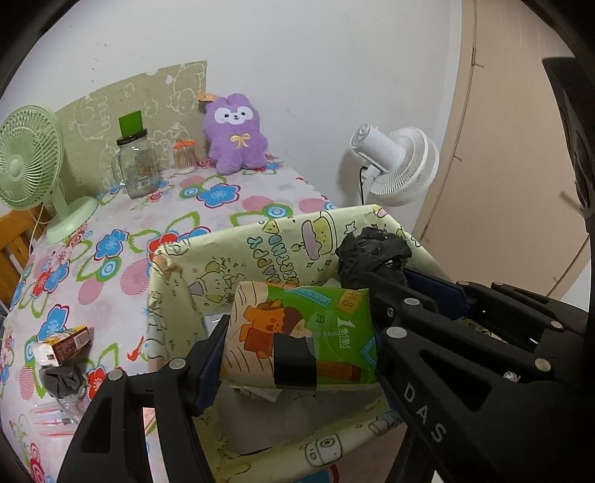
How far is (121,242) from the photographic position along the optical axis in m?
0.289

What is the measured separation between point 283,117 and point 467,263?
3.437 ft

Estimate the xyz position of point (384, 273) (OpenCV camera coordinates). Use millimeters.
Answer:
(49, 8, 126)

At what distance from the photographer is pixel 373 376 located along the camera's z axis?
89mm

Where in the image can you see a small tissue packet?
[63,344]

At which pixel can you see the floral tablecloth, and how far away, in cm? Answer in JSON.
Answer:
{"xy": [112, 260], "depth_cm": 26.0}

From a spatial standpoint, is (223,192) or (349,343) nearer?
(349,343)

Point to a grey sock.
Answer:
[63, 379]

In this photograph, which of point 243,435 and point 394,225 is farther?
point 394,225

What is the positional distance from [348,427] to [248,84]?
67.1 centimetres

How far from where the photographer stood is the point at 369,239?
0.157 meters

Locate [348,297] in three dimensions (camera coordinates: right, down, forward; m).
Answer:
(0.024, 0.019, 0.113)

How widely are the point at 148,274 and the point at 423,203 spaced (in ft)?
4.181

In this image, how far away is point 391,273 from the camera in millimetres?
125

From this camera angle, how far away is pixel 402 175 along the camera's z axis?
23.38 inches

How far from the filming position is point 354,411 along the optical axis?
0.153m

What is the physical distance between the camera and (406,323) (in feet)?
0.251

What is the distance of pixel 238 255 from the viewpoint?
170 mm

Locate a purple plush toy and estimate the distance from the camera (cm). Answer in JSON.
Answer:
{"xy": [236, 134], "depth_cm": 43.1}

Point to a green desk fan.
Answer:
(34,164)

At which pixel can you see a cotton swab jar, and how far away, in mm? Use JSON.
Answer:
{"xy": [184, 156], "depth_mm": 444}

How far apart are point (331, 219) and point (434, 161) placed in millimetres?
560

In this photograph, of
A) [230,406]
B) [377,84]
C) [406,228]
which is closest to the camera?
[230,406]
